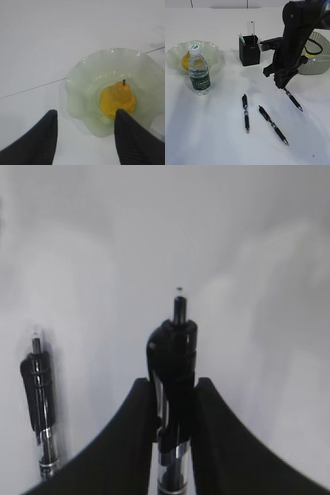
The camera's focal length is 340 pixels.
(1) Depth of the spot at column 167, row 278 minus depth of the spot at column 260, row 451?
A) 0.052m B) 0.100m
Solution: B
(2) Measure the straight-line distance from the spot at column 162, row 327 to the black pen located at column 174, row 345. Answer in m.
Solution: 0.007m
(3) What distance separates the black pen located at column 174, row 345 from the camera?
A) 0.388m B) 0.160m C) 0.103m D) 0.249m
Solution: C
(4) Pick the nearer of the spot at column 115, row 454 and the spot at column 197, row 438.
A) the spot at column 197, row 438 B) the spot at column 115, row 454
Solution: B
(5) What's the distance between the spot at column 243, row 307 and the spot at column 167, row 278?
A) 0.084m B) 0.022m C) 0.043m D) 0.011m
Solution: C
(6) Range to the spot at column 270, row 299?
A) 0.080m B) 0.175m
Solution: B
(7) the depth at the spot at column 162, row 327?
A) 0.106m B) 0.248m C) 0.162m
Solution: A
